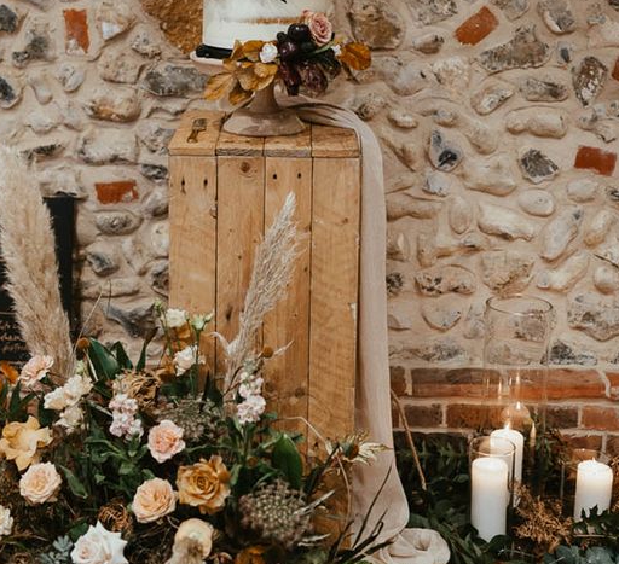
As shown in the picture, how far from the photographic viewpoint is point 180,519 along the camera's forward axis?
2.42m

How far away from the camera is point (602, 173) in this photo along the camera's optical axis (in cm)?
327

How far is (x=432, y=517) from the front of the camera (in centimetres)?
303

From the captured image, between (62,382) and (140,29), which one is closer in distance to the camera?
(62,382)

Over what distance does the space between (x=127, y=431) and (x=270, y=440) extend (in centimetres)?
30

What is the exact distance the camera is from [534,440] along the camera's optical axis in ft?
9.78

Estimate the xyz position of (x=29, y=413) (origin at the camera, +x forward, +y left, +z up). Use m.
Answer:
(2.80, 0.67, -0.32)

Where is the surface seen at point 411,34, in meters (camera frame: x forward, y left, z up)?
(3.18, -0.27, 0.65)

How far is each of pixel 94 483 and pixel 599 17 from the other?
1.80 m

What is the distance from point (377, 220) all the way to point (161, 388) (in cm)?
64

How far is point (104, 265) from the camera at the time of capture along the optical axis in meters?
3.29

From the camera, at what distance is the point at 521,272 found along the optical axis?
3311 millimetres

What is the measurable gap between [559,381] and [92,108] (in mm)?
1500

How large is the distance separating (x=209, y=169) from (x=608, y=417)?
145 centimetres

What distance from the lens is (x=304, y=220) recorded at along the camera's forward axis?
2678 mm

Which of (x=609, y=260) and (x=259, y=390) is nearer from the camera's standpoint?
(x=259, y=390)

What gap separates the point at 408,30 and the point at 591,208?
70cm

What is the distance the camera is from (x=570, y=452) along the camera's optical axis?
312 centimetres

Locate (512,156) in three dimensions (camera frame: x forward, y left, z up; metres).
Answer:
(3.26, -0.55, 0.34)

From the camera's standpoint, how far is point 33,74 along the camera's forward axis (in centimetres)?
318

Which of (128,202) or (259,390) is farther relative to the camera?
(128,202)
